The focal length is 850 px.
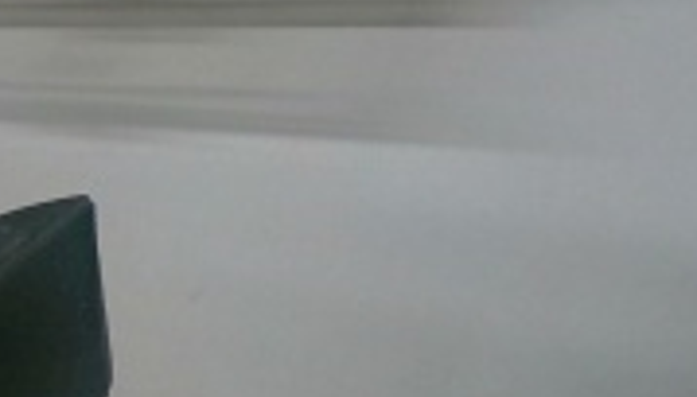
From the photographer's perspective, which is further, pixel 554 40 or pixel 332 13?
pixel 332 13

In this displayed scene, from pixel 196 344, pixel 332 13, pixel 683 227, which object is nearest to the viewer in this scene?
pixel 683 227

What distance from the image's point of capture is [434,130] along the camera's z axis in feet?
0.727

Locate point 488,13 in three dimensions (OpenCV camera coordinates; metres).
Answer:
(0.040, -0.053, 0.237)

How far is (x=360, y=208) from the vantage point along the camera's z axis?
21.6cm

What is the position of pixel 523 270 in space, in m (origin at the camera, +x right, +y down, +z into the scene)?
(0.040, 0.016, 0.191)

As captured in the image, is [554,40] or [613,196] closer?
[613,196]

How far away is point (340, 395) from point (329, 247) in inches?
1.53

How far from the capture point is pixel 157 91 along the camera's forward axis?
267mm

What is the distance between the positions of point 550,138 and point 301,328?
76 mm

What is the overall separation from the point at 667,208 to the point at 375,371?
0.075 meters

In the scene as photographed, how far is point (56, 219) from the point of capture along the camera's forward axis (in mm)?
86

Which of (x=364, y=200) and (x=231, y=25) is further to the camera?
(x=231, y=25)

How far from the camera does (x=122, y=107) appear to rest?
269 mm

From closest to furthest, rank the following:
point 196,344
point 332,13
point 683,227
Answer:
1. point 683,227
2. point 196,344
3. point 332,13

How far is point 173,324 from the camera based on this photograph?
216mm

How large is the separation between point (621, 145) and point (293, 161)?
0.284ft

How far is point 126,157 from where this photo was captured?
0.256 meters

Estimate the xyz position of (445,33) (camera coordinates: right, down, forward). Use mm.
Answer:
(28, -47, 239)

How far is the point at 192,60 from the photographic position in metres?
0.269

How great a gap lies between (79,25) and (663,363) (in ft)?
0.735

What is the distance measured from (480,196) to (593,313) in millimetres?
42

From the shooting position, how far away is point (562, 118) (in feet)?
0.687
